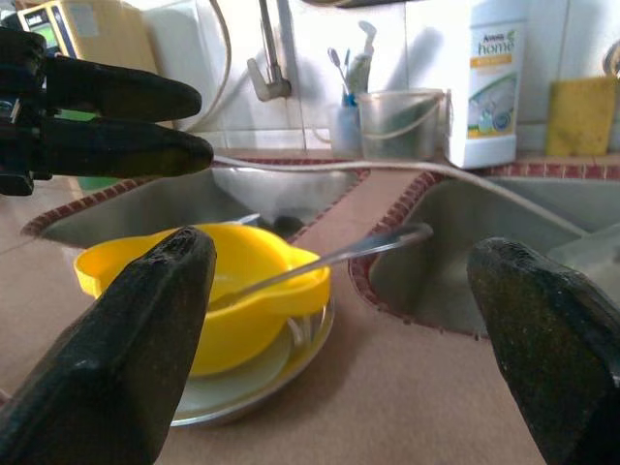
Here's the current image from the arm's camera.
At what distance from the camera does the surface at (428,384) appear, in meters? 0.198 m
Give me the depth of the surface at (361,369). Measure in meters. 0.213 m
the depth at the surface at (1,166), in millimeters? 160 mm
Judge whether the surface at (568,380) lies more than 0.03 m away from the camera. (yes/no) Yes
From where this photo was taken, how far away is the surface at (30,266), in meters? 0.400 m
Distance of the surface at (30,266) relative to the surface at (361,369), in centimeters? 36.9 cm
